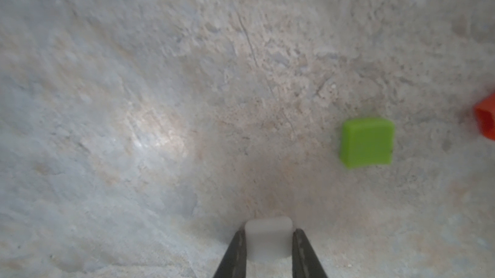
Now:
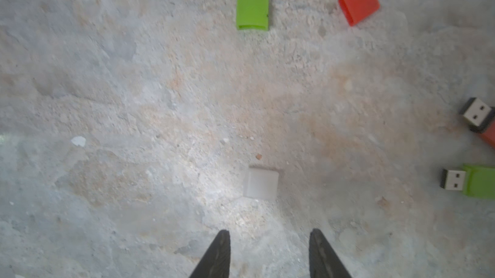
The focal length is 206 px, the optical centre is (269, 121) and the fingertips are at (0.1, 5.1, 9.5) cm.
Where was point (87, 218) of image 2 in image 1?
out of view
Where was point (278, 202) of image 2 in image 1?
out of view
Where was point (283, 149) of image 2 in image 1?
[384, 268]
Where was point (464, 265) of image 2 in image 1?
out of view
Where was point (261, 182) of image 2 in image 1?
out of view
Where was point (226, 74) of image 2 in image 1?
[321, 210]
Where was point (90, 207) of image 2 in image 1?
out of view
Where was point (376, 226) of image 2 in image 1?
out of view
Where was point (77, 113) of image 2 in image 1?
out of view
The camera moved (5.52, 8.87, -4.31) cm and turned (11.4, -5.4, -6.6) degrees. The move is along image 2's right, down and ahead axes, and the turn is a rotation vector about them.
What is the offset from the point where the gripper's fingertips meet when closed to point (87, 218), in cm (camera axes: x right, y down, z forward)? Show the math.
Same point in image 1: out of view, so can't triangulate
Estimated depth ≈ 14.2 cm
Right of the camera ≈ -12.6 cm
Down from the camera ≈ 6.3 cm
From the fingertips = (right, down, depth) - fingertips = (-12.6, 6.3, 14.2) - (0.1, 5.1, 9.5) = (-12.7, 1.2, 4.7) cm
Between the fingers? no
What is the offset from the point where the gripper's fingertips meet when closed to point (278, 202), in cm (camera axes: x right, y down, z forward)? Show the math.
Same point in image 1: out of view, so can't triangulate
Estimated depth ≈ 13.9 cm
Right of the camera ≈ 0.6 cm
Down from the camera ≈ 5.1 cm
From the fingertips = (right, down, depth) - fingertips = (0.6, 5.1, 13.9) - (0.1, 5.1, 9.5) = (0.5, 0.0, 4.4) cm
Between the fingers? no
